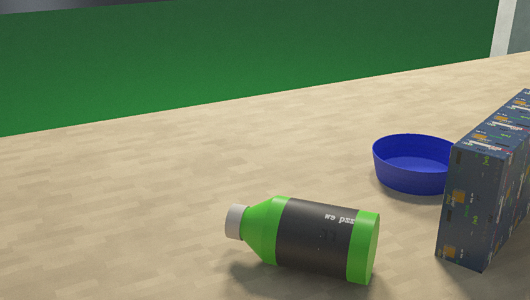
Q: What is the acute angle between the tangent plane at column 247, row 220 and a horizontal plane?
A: 56 degrees
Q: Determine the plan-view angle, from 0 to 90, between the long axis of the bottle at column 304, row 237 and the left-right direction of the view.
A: 20 degrees
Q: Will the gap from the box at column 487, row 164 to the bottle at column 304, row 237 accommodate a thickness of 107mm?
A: no
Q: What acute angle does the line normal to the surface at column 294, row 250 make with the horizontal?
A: 6 degrees
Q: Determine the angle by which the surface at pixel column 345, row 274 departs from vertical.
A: 23 degrees
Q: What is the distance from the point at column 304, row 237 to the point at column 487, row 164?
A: 151mm
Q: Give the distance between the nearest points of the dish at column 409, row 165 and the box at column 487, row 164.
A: 28mm
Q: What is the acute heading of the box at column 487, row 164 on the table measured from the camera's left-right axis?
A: 51 degrees
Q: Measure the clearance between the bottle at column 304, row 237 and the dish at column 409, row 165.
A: 121mm
